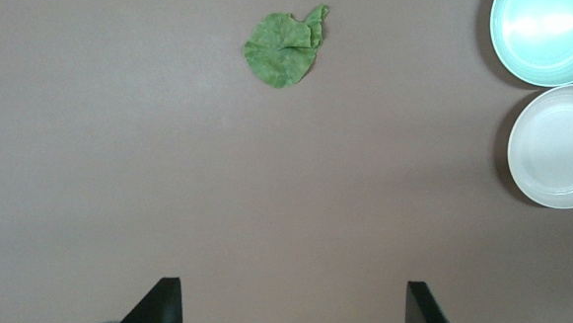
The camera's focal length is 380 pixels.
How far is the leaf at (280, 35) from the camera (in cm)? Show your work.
True size ≈ 10.0 cm
Edge pixels: (259, 23), (315, 55)
Size in pixels = √((315 − 259)² + (55 − 23)²) = 64 px
Depth = focal length × true size ÷ size in pixels = 380 × 10.0 ÷ 64 = 59.4 cm
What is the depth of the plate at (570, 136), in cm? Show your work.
True size ≈ 19.7 cm
Edge pixels: (569, 85), (569, 207)
Size in pixels = 207 − 85 = 122 px
Depth = focal length × true size ÷ size in pixels = 380 × 19.7 ÷ 122 = 61.4 cm
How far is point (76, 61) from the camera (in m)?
0.607
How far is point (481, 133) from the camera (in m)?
0.618
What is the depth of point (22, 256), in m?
0.664
